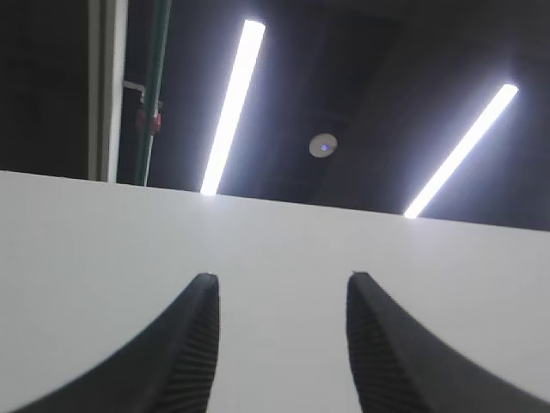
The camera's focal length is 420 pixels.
How far off is point (449, 68) from whoever took this picture, in m?
1.86 metres
Could you check which is nearer to the camera, point (165, 175) or point (343, 340)?
point (343, 340)
What distance separates point (208, 303) from the camera, in m?
0.10 metres
Report the point-to-point distance between point (165, 175) and point (343, 340). [m]
1.69 metres
distance camera point (196, 14)
[m]
1.57 metres
Judging from the image, how far is point (449, 68) from point (208, 303), in m?
2.00 metres
